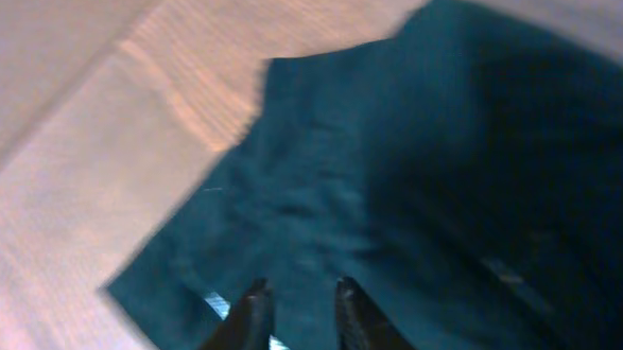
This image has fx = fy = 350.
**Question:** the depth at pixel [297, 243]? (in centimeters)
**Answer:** Around 22.8 centimeters

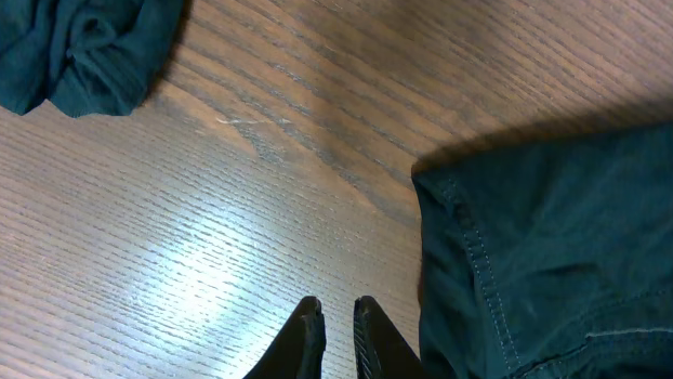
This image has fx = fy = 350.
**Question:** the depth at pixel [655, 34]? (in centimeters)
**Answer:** Around 20.1 centimeters

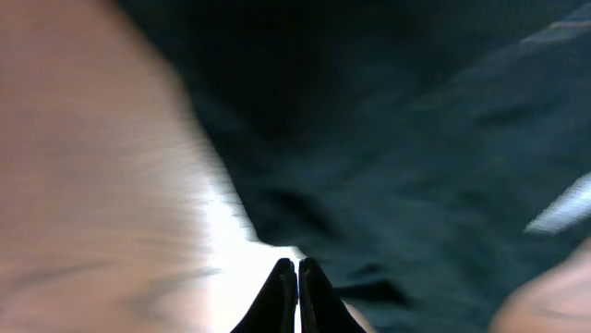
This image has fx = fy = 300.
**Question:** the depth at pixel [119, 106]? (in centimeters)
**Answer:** Around 14.5 centimeters

